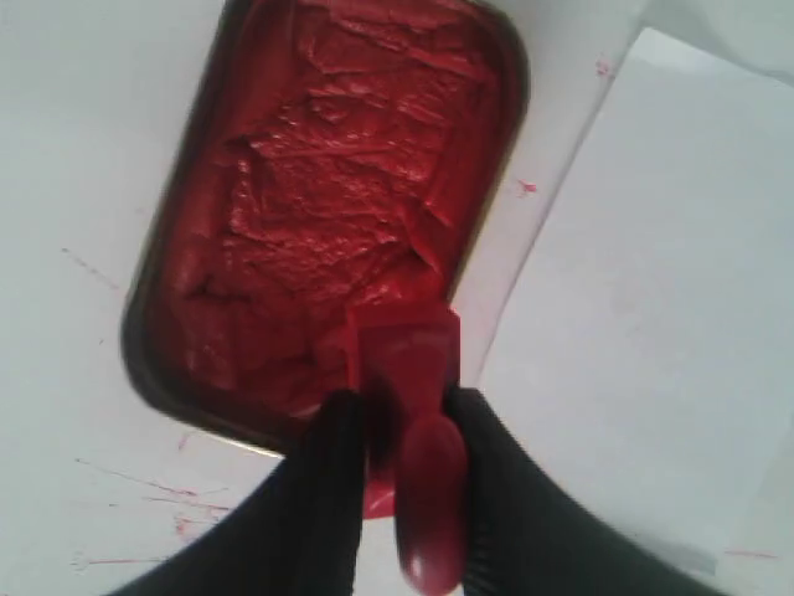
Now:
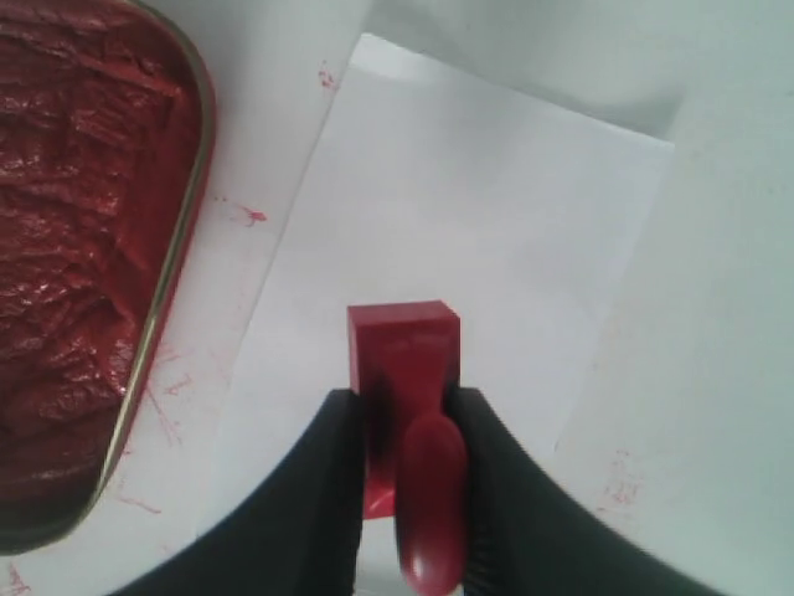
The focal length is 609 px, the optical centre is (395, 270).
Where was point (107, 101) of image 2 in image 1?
[429, 86]
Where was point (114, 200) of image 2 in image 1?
[425, 169]
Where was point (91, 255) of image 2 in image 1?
[399, 214]
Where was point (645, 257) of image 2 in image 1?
out of view
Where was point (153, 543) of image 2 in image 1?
hidden
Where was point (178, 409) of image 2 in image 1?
hidden
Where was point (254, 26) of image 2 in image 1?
[541, 23]
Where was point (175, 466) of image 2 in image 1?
hidden
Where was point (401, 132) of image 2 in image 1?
[664, 117]
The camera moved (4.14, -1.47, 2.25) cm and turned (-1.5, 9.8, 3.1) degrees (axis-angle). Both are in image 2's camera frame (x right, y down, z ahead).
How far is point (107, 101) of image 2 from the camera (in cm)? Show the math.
Same point in image 1: (429, 86)
Lens distortion: small
Corrected for the turn = (429, 86) rotated by (1.5, -9.8, -3.1) degrees = (314, 68)
Disparity in x = 314 − 107 = 207 px
Pixels from centre = 314 − 395 = -81 px
Depth = (focal length × move right − pixels from centre × move ahead) ÷ disparity = (609 × 4.14 − (-81) × 2.25) ÷ 207 = (2521.26 − (-182.25)) ÷ 207 = 2703.51 ÷ 207 = 13.1 cm
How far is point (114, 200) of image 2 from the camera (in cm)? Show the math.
Same point in image 1: (425, 169)
Lens distortion: small
Corrected for the turn = (425, 169) rotated by (1.5, -9.8, -3.1) degrees = (314, 153)
Disparity in x = 314 − 114 = 200 px
Pixels from centre = 314 − 395 = -81 px
Depth = (focal length × move right − pixels from centre × move ahead) ÷ disparity = (609 × 4.14 − (-81) × 2.25) ÷ 200 = (2521.26 − (-182.25)) ÷ 200 = 2703.51 ÷ 200 = 13.5 cm
